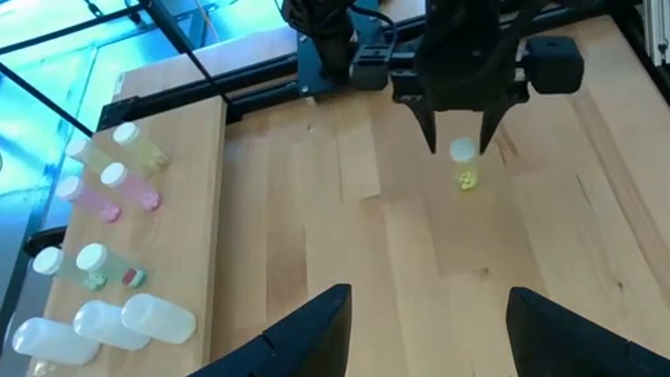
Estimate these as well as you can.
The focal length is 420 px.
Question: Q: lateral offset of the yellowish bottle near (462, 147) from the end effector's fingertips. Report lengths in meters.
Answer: Roughly 0.057 meters to the right for the yellowish bottle near (462, 147).

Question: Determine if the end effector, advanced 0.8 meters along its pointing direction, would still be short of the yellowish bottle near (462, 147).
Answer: no

